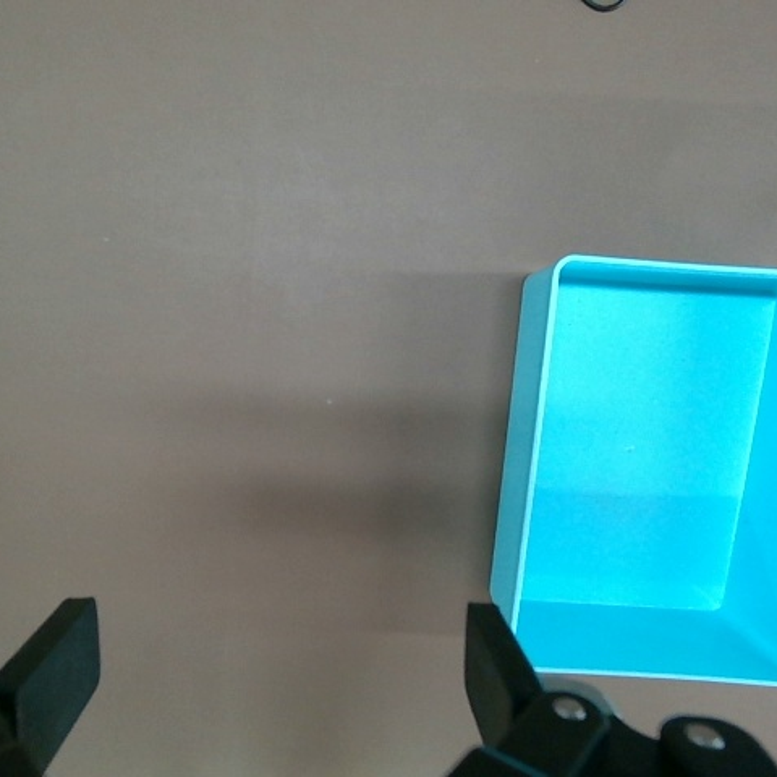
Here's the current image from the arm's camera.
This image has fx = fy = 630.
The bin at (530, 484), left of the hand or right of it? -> right
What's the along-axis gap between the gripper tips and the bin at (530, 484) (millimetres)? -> approx. 305mm
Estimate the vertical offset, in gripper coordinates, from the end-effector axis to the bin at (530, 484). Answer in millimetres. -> down 47mm
